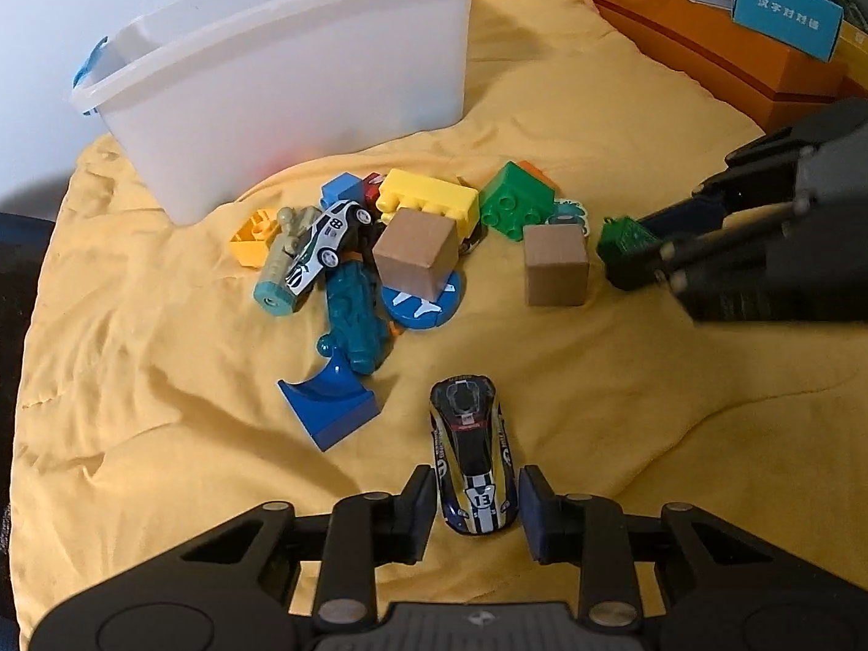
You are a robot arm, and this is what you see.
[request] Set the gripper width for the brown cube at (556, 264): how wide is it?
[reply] Approximately 2.9 centimetres
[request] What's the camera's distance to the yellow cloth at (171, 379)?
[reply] Approximately 19.6 centimetres
